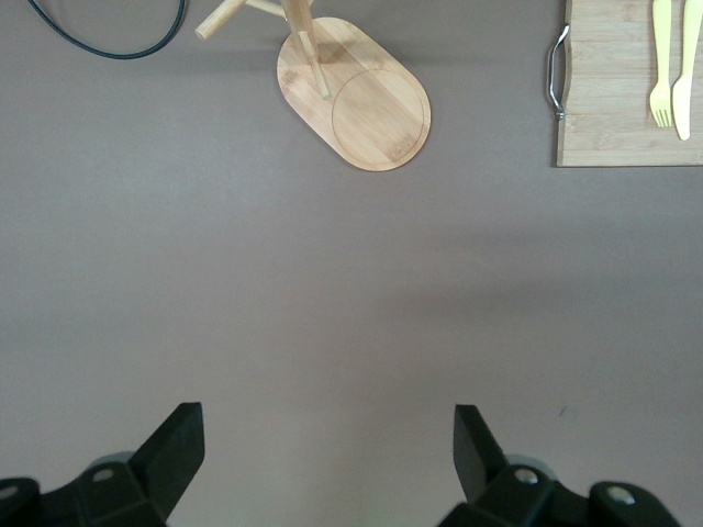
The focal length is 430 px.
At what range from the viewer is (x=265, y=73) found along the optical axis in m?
0.551

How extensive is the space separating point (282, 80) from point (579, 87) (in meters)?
0.383

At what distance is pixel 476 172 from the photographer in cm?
57.7

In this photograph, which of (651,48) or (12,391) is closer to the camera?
(651,48)

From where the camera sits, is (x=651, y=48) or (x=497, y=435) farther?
(x=497, y=435)

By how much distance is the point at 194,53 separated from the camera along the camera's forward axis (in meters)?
0.546

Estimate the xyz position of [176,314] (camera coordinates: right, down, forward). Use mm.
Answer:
(-252, 65, 599)

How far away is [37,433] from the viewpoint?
2.043ft

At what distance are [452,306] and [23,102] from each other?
633 mm

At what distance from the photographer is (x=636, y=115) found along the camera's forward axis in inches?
21.78

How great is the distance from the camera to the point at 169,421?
0.444ft

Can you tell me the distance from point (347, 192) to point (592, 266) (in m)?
0.362

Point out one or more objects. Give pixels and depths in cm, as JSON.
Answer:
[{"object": "rack", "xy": [367, 99], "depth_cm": 55.0}]

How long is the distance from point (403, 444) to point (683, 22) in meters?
0.675

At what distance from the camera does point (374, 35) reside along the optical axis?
0.546 m

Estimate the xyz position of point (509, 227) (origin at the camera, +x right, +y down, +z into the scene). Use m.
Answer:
(0.214, -0.056, 0.590)

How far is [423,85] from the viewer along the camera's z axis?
1.826 ft
